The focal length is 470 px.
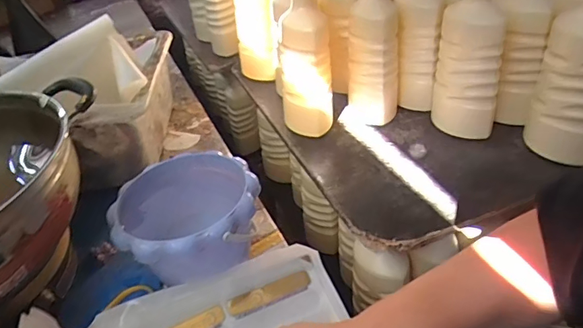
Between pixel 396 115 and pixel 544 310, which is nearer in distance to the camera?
pixel 544 310

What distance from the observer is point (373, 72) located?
675mm

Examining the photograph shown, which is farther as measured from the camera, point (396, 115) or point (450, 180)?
point (396, 115)

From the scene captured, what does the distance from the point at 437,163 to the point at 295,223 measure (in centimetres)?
59.6

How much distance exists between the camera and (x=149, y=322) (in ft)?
1.57

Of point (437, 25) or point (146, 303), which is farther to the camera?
point (437, 25)

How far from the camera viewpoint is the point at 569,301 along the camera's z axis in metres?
0.34

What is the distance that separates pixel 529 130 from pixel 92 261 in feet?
1.93

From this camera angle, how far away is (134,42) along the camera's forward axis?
858 millimetres

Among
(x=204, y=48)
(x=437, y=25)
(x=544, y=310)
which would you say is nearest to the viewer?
(x=544, y=310)

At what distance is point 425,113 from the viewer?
2.441 ft

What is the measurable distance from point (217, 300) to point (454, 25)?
17.37 inches

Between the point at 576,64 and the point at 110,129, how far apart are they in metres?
0.58

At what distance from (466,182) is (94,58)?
0.55 meters

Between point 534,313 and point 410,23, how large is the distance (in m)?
0.43

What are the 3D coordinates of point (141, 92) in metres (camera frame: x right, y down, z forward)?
(-0.208, -0.099, 0.645)

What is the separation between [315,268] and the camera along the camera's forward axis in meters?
0.52

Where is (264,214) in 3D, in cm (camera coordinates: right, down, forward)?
(-3.6, 6.7, 61.8)

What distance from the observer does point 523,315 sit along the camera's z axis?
373 mm

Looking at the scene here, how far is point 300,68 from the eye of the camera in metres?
0.65

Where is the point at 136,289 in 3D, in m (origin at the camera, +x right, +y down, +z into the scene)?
(-0.174, 0.141, 0.523)

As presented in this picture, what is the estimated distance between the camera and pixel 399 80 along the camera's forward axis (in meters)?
0.72

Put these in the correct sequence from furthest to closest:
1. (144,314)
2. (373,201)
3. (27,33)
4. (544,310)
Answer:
(27,33), (373,201), (144,314), (544,310)
